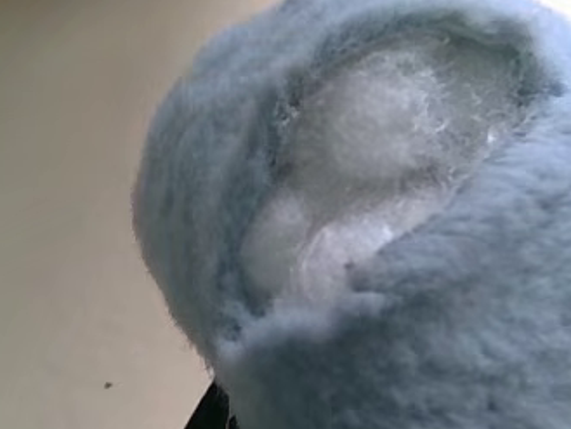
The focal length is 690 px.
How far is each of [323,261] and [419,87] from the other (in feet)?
0.06

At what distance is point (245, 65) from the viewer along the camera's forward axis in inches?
2.65

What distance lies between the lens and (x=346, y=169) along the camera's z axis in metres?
0.06

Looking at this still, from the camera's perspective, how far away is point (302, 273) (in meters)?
0.06

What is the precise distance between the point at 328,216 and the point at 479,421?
2.3 cm

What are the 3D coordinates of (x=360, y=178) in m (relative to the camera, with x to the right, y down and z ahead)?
(0.007, -0.003, 0.064)

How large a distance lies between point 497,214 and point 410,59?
0.02m

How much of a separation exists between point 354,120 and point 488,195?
1.4 centimetres

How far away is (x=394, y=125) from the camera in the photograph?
64 mm

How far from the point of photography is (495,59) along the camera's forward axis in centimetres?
6.4

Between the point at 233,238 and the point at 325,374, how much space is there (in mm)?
16

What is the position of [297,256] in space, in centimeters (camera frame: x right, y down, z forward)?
(0.1, 0.4, 6.2)

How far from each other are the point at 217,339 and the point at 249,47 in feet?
0.10

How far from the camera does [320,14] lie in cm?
6.8

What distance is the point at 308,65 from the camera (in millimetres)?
65

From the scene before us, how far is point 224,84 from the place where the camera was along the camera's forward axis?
0.219 feet

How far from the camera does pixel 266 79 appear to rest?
0.212 ft

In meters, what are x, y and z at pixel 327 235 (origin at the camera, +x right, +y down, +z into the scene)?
(0.004, 0.002, 0.062)
